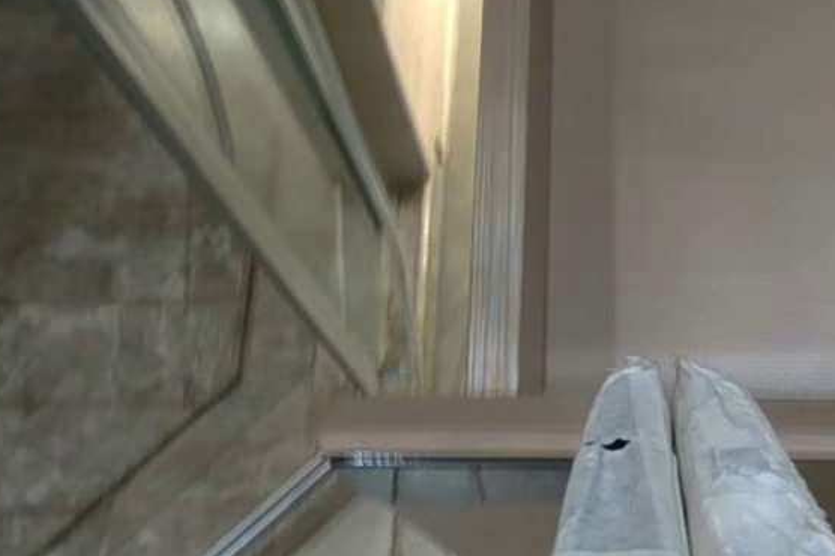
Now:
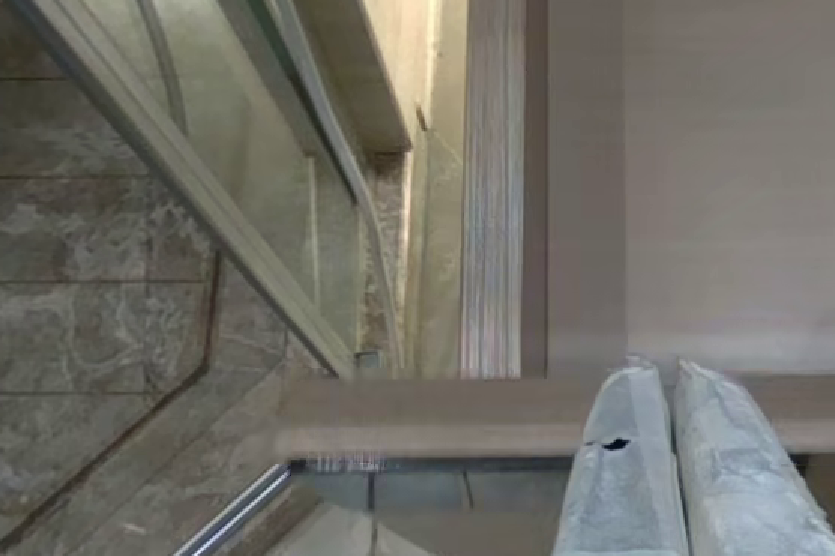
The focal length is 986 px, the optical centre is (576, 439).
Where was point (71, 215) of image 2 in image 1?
[115, 240]
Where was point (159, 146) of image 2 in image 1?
[220, 190]
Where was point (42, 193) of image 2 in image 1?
[90, 219]
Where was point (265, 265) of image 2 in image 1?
[300, 283]
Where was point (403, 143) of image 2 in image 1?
[422, 174]
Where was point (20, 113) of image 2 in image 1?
[68, 145]
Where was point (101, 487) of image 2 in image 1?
[143, 490]
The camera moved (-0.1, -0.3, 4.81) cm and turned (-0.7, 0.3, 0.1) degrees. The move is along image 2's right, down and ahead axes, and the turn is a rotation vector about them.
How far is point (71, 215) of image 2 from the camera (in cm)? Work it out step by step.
In image 1: (115, 240)
Lens distortion: small
Without the rotation = (115, 240) rotated by (0.7, -0.3, -0.1) degrees = (107, 228)
Parallax in x = 107 - 71 = 36 px
Pixels from centre = 107 - 576 = -469 px
Depth = (focal length * move right - pixels from centre * move ahead) / parallax = (986 * (-0.1) - (-469) * 4.81) / 36 = (-98.6 - (-2255.89)) / 36 = 2157.29 / 36 = 59.9 cm
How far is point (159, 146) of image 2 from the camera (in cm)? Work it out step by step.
In image 1: (220, 190)
Lens distortion: small
Without the rotation = (220, 190) rotated by (0.7, -0.3, -0.1) degrees = (213, 177)
Parallax in x = 213 - 159 = 54 px
Pixels from centre = 213 - 576 = -363 px
Depth = (focal length * move right - pixels from centre * move ahead) / parallax = (986 * (-0.1) - (-363) * 4.81) / 54 = (-98.6 - (-1746.03)) / 54 = 1647.43 / 54 = 30.5 cm
